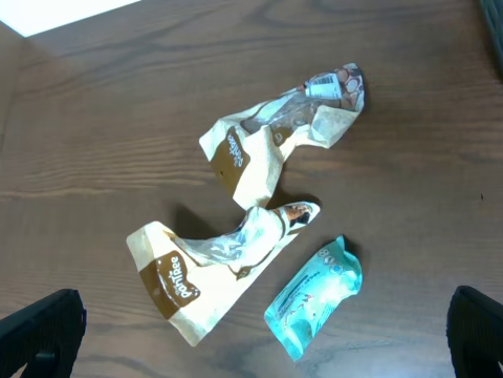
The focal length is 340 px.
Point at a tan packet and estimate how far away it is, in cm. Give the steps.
Position in the image: (249, 142)
Opposite edges: (221, 180), (353, 64)
Span in the image = √((353 - 221)² + (180 - 64)²) = 176 px
Actual span ≈ 21.9 cm
Depth = focal length × actual span / span in the image = 340 × 21.9 / 176 = 42.3 cm
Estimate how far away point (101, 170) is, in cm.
54.1
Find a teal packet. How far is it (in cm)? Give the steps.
Position in the image: (327, 281)
Opposite edges: (278, 338), (352, 254)
Span in the image = √((352 - 278)² + (338 - 254)²) = 112 px
Actual span ≈ 11.5 cm
Depth = focal length × actual span / span in the image = 340 × 11.5 / 112 = 34.9 cm
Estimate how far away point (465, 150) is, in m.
0.359
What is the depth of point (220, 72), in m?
0.500
